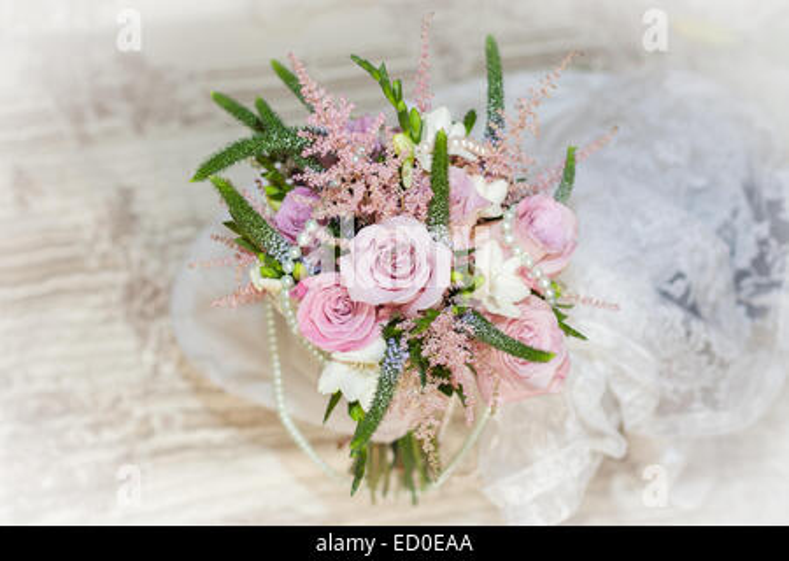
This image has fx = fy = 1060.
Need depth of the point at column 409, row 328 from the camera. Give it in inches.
Somewhere near 24.2 in.
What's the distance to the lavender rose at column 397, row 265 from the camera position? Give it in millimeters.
About 588 mm.
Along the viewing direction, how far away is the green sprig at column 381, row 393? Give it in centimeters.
Around 62.1 cm.
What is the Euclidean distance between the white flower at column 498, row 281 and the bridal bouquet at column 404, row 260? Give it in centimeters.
Just about 6.4 cm.
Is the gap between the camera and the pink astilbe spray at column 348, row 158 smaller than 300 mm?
No.
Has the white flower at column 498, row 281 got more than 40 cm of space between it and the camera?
Yes.
